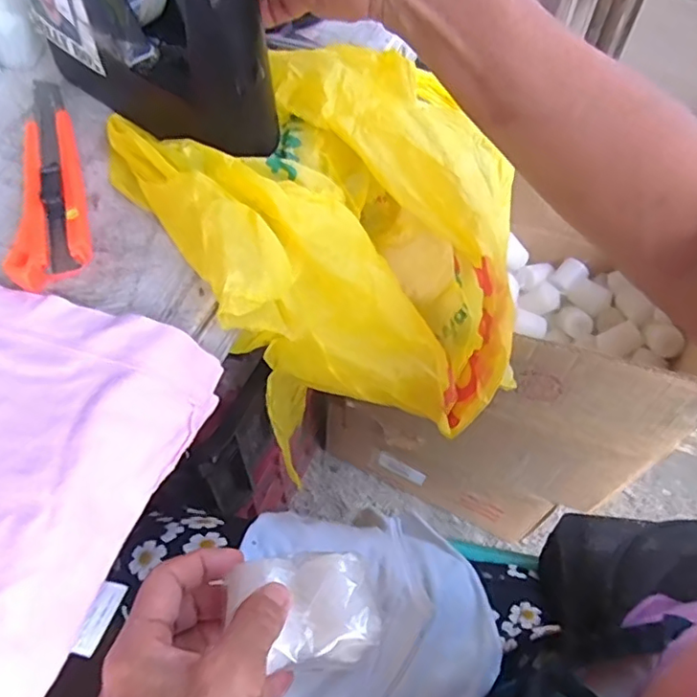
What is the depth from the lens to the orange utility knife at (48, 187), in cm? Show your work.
Opposite edges: (57, 85), (25, 290)
Real size parallel to the image plane: about 12.2 cm
Size in pixels = sqrt((57 - 25)^2 + (290 - 85)^2) = 207 px
Focal length: about 580 px
Depth = focal length * real size / size in pixels = 580 * 12.2 / 207 = 34.2 cm
